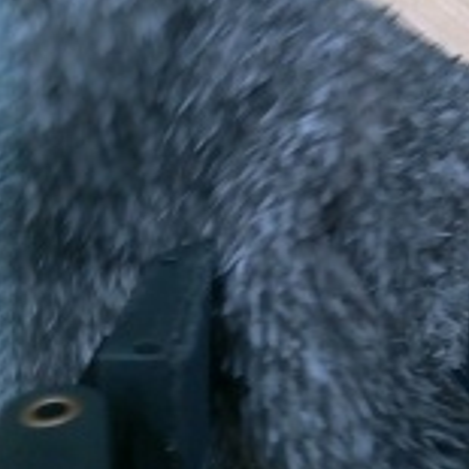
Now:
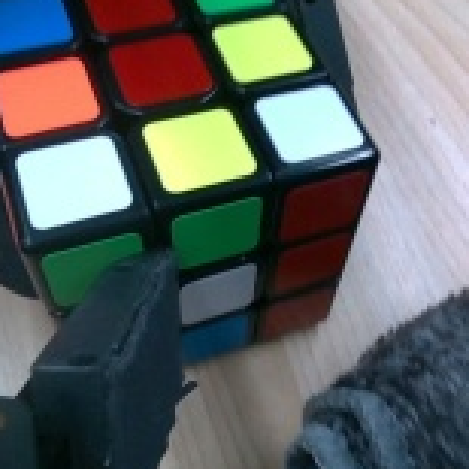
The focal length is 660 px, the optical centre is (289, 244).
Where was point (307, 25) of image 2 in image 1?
out of view
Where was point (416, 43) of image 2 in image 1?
out of view
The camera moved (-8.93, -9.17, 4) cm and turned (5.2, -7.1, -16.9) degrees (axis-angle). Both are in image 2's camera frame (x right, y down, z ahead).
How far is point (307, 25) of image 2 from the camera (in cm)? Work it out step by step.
Match in image 1: out of view, so can't triangulate
Depth ≈ 12.7 cm
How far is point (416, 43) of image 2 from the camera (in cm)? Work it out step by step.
Match in image 1: out of view, so can't triangulate
Depth ≈ 20.5 cm
